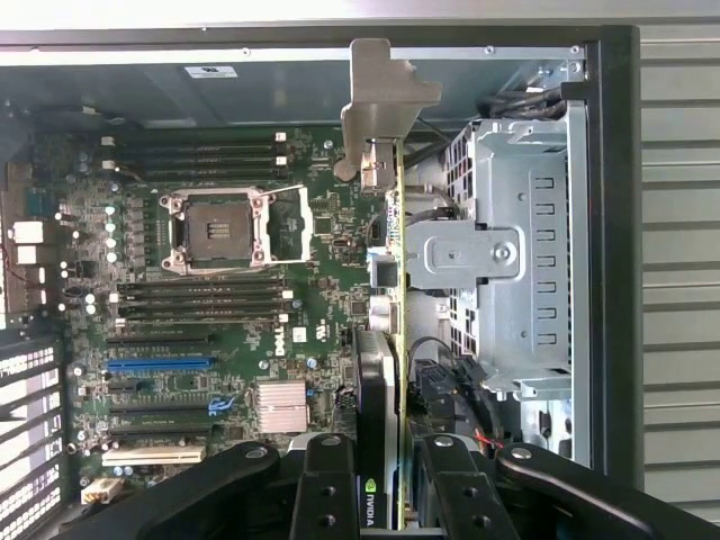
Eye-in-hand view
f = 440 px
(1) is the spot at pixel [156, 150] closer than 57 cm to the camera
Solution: Yes.
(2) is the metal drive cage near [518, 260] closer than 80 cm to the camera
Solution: Yes.
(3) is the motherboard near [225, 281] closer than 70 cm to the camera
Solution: Yes.
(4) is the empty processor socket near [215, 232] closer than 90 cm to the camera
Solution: Yes.
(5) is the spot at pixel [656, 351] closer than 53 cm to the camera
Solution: Yes.
